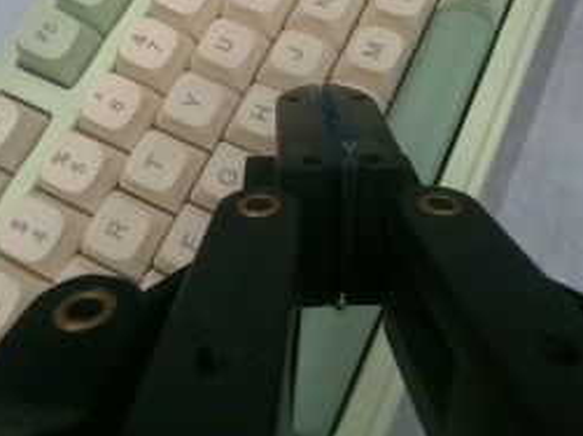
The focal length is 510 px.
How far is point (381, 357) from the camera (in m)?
0.116
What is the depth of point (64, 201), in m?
0.127
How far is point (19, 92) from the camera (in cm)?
14.3
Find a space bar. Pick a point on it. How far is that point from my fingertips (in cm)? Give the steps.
Where the fingertips would meet: pixel (316, 139), depth ≈ 10.8 cm
Space bar: pixel (453, 50), depth ≈ 13.4 cm
Forward = object depth − fingertip depth = 13.4 − 10.8 = 2.6 cm
Right of the fingertips ≈ 3.8 cm
Down from the fingertips ≈ -2.5 cm
Straight-line distance = √(forward² + right² + down²) = √(2.6² + 3.8² + (-2.5)²) = 5.2 cm
